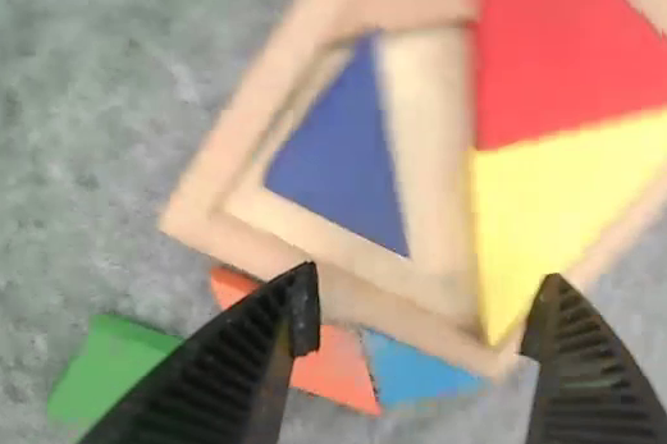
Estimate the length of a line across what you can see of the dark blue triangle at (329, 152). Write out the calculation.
True size ≈ 3.1 cm
Edge pixels: (271, 161), (388, 145)
Size in the image = sqrt((388 - 271)^2 + (161 - 145)^2) = 118 px
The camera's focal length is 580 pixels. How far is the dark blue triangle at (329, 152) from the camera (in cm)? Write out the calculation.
Depth = focal length * true size / size in the image = 580 * 3.1 / 118 = 15.2 cm
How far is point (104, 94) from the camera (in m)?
0.140
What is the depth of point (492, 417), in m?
0.215
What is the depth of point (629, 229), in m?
0.176
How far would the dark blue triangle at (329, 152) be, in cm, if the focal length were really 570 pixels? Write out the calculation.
Depth = focal length * true size / size in the image = 570 * 3.1 / 118 = 15.0 cm
